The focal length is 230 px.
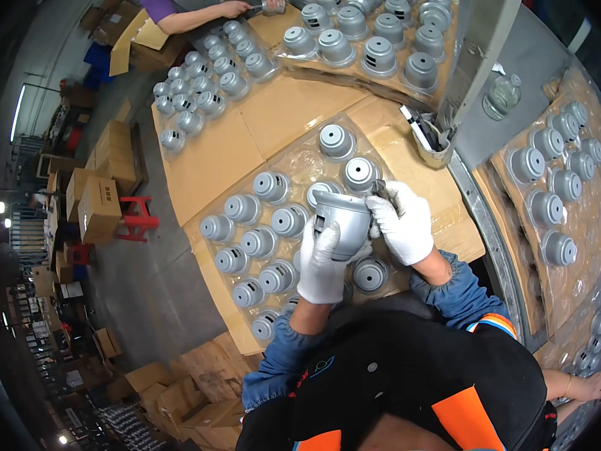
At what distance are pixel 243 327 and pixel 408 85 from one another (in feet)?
2.687

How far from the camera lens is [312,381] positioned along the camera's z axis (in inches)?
9.00

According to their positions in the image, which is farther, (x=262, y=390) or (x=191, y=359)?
(x=191, y=359)

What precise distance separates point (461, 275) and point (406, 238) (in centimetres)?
12.3

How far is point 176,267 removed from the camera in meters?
1.810

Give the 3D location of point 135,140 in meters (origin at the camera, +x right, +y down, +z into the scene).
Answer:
(-1.838, -0.942, 1.960)

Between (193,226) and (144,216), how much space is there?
1.441m

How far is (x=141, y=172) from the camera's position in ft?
6.288

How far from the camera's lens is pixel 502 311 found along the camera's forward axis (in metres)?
0.230

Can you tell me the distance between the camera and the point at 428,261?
270mm

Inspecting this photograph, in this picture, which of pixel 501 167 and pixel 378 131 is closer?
pixel 501 167

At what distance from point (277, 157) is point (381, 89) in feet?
1.127

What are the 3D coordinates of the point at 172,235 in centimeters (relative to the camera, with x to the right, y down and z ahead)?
(-114.5, 9.4, 185.2)

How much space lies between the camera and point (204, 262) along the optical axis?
728mm

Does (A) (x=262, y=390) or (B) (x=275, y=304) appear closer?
(A) (x=262, y=390)

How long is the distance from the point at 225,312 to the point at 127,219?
1.564 metres

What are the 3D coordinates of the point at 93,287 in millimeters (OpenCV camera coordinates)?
(-3401, 1047, 2554)

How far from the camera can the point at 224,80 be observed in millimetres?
599

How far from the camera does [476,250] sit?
450 millimetres

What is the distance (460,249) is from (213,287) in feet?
2.424

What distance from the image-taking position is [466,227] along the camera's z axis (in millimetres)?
463

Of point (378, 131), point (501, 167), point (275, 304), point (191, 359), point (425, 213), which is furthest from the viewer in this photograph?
point (191, 359)

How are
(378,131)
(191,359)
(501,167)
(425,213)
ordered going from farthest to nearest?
(191,359) > (378,131) > (501,167) > (425,213)
